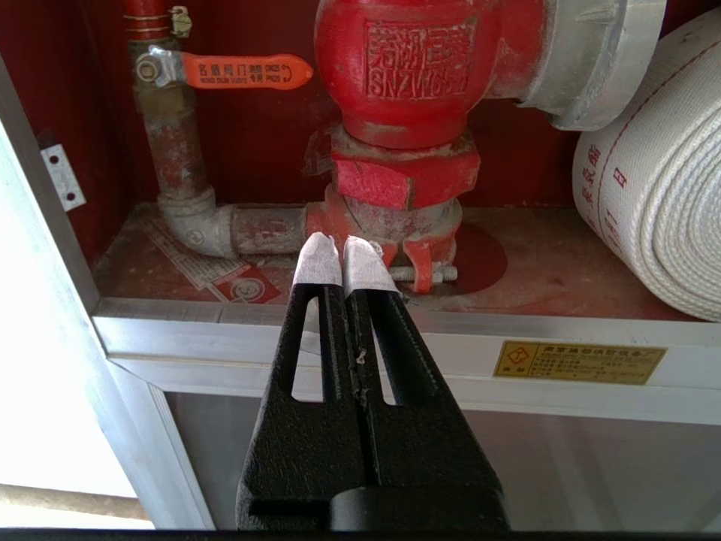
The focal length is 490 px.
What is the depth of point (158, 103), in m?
0.303
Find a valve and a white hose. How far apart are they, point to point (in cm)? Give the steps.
Valve: at (281, 72), depth ≈ 25.3 cm
White hose: at (674, 167), depth ≈ 25.7 cm
Difference across the image ≈ 21.5 cm
Depth difference = 25.7 - 25.3 = 0.4 cm
Straight-line distance = sqrt(difference across the image^2 + depth difference^2) = sqrt(21.5^2 + 0.4^2) = 21.5 cm
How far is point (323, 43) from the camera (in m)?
0.259
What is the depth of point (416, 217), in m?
0.306
